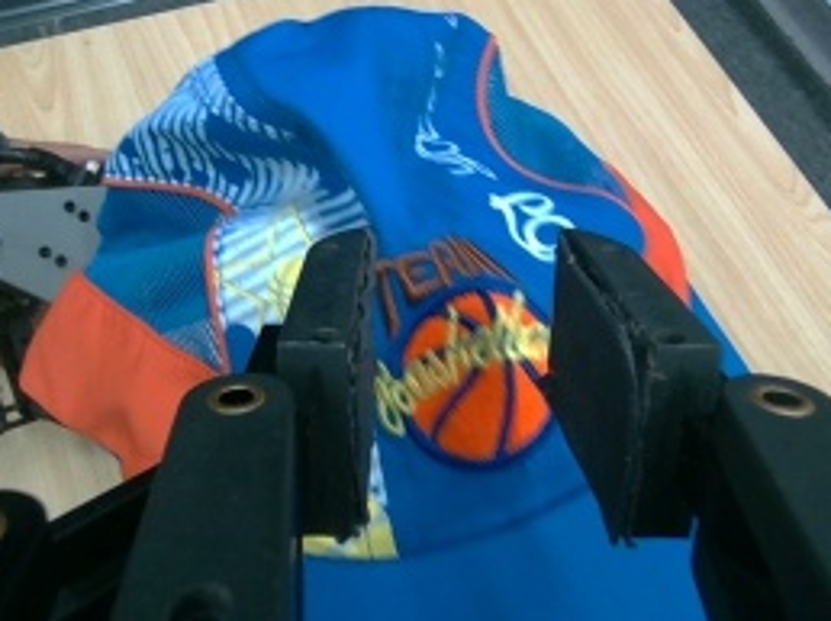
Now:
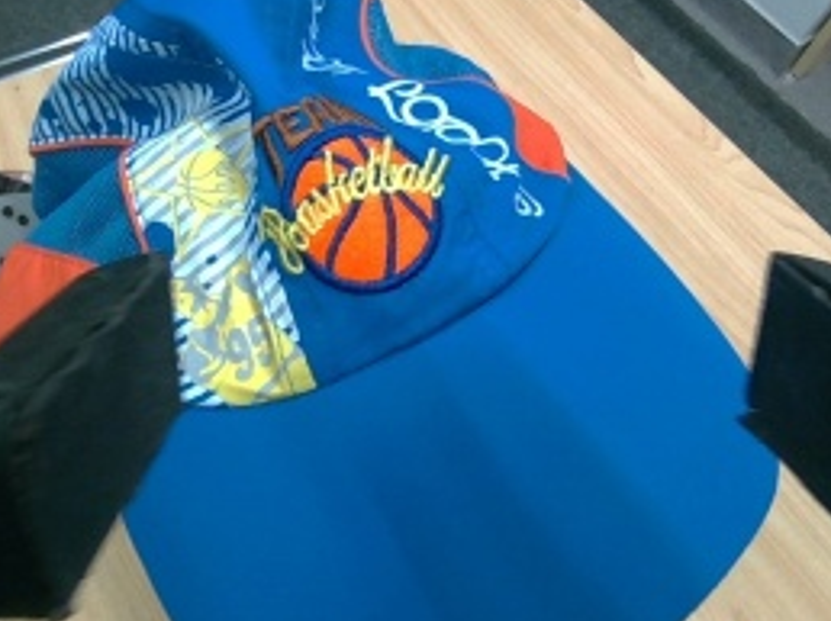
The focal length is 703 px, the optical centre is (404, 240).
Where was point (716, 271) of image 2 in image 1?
[783, 339]
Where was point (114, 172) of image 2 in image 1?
[198, 252]
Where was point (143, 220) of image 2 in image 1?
[225, 319]
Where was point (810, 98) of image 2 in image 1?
out of view
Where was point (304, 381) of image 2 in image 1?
[385, 548]
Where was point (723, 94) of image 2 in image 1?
[799, 114]
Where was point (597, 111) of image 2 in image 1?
[683, 146]
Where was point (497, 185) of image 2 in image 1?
hidden
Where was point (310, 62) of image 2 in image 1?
[425, 144]
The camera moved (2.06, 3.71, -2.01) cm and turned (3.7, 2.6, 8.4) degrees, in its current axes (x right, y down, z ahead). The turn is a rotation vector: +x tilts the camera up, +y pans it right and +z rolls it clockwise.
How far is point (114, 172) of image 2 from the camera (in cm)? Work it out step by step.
Match in image 1: (198, 252)
Lens distortion: small
With the camera's turn undone = (198, 252) rotated by (-3.7, -2.6, -8.4) degrees = (169, 331)
Shift in y = 331 − 172 = 159 px
Pixels from centre = 331 − 240 = 91 px
Depth = (focal length × move down − pixels from centre × move ahead) / shift = (703 × 3.71 − 91 × (-2.01)) / 159 = (2608.13 − (-182.91)) / 159 = 2791.04 / 159 = 17.6 cm
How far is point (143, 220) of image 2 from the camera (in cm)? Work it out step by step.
Match in image 1: (225, 319)
Lens distortion: small
With the camera's turn undone = (225, 319) rotated by (-3.7, -2.6, -8.4) degrees = (206, 395)
Shift in y = 395 − 220 = 175 px
Pixels from centre = 395 − 240 = 155 px
Depth = (focal length × move down − pixels from centre × move ahead) / shift = (703 × 3.71 − 155 × (-2.01)) / 175 = (2608.13 − (-311.55)) / 175 = 2919.68 / 175 = 16.7 cm
